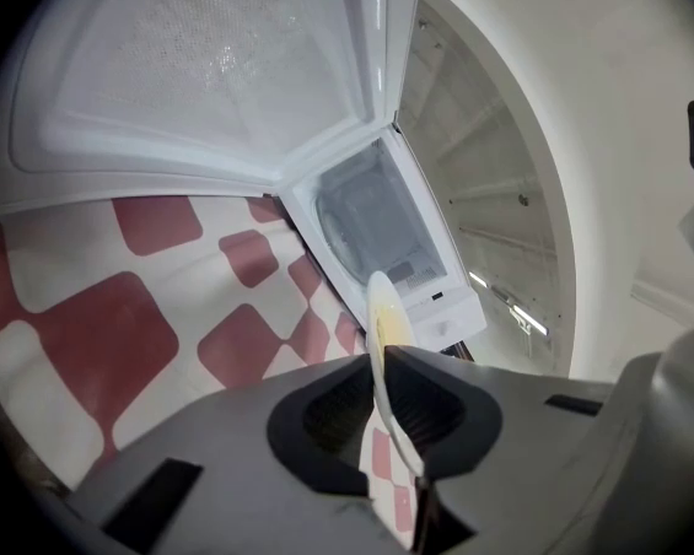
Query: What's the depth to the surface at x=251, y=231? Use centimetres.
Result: Looks like 23.5 cm.
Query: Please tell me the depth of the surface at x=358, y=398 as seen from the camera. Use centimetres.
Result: I'd estimate 9.1 cm.
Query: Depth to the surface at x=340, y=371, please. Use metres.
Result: Somewhere near 0.084 m.
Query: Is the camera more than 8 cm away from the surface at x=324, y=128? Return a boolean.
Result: True
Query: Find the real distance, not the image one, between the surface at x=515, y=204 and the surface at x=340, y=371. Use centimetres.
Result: I get 315.6 cm.
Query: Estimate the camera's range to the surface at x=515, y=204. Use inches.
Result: Roughly 74.5 in.
